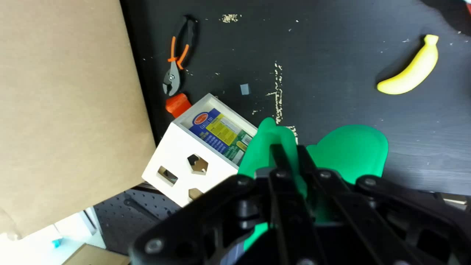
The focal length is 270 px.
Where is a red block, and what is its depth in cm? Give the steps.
Location: (178, 105)
Endpoints: (167, 111), (187, 97)
Size in pixels = √((187 - 167)² + (111 - 97)²) = 24 px
Actual size ≈ 4.9 cm
Depth = focal length × actual size / size in pixels = 270 × 4.9 / 24 = 55.1 cm
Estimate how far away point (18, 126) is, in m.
0.387
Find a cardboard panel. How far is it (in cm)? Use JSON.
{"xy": [74, 92], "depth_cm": 43.9}
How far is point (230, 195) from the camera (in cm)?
11.0
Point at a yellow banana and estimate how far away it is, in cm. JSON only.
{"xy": [412, 71], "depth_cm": 38.7}
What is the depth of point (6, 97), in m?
0.370
